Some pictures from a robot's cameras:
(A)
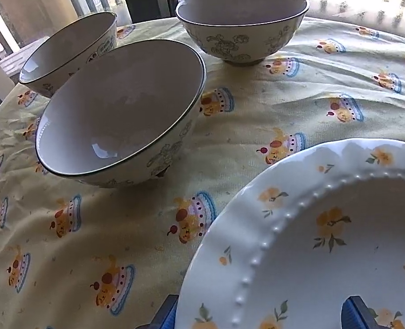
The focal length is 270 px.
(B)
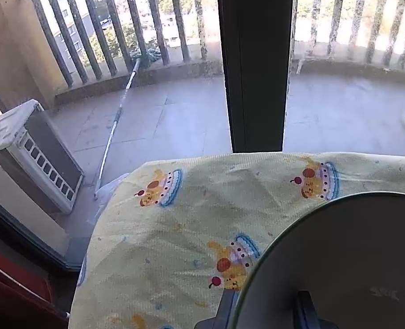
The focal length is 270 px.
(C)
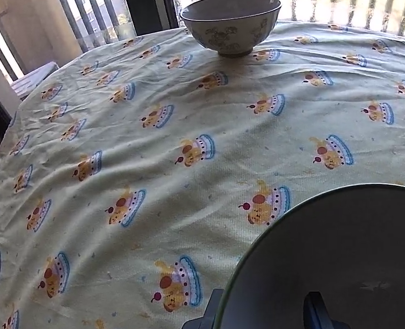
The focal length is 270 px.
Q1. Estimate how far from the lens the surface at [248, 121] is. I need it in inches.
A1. Maybe 9.9 inches.

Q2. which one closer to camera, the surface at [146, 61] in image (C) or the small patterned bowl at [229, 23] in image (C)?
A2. The small patterned bowl at [229, 23] in image (C) is the nearer one.

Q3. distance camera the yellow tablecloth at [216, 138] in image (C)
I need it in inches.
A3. Roughly 9.6 inches from the viewpoint.

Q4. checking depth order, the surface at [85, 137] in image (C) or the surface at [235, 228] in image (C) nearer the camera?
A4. The surface at [235, 228] in image (C), it seems.

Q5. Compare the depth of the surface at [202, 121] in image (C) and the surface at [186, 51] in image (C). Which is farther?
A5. My answer is the surface at [186, 51] in image (C).

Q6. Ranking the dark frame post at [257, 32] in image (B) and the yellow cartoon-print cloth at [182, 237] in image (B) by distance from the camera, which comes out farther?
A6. The dark frame post.

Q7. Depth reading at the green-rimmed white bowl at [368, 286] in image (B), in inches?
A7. Its depth is about 4.2 inches.

